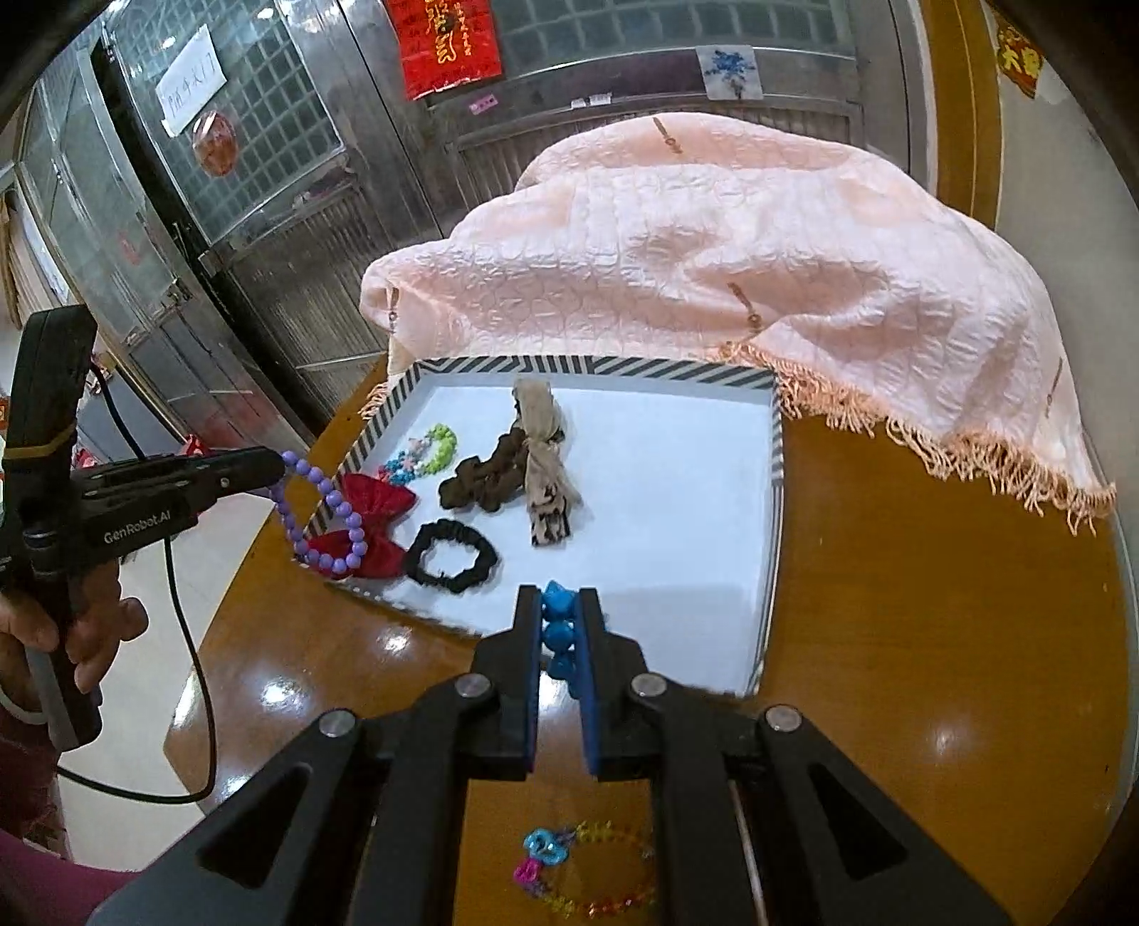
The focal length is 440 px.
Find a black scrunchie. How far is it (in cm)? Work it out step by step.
Pixel: (445, 528)
Opposite edges: (435, 586), (468, 526)
Size in pixels = √((468 − 435)² + (586 − 526)²) = 68 px
Physical size ≈ 4.8 cm
Distance from the camera = focal length × physical size / size in pixels = 440 × 4.8 / 68 = 31.1 cm
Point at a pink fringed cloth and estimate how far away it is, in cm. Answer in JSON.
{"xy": [674, 233], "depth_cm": 33.0}
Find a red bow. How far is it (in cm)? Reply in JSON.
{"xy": [381, 503], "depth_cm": 33.5}
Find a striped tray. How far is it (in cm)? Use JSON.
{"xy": [674, 448], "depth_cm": 30.9}
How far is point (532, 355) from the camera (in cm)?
35.8
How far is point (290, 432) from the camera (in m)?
1.370
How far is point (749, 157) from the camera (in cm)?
36.0
